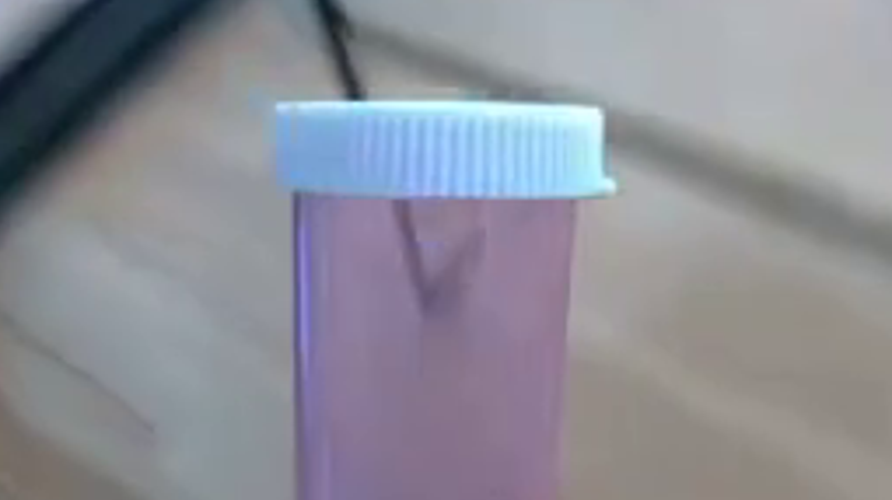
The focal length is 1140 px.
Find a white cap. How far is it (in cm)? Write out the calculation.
Location: (355, 148)
Edge pixels: (278, 150), (603, 150)
Apparent size = 603 - 278 = 325 px
Real size ≈ 2.6 cm
Distance from the camera = focal length · real size / apparent size = 1140 · 2.6 / 325 = 9.1 cm
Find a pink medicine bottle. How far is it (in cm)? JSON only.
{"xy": [442, 187], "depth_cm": 8.7}
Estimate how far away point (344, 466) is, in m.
0.10
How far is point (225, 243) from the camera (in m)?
0.50
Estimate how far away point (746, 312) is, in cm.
40.5
